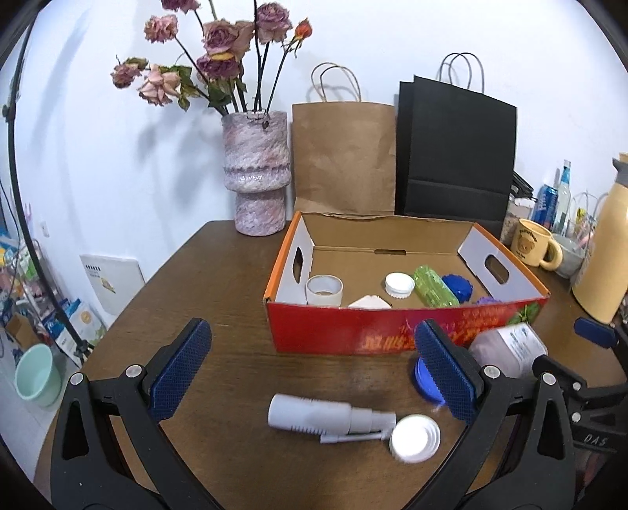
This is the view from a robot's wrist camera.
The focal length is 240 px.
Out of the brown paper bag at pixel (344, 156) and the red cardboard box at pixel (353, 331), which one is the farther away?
The brown paper bag.
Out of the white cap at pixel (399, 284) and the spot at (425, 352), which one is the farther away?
The white cap at pixel (399, 284).
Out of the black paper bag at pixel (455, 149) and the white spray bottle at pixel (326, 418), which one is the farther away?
The black paper bag.
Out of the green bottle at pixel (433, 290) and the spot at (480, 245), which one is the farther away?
The spot at (480, 245).
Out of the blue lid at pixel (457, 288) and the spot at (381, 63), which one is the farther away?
The spot at (381, 63).
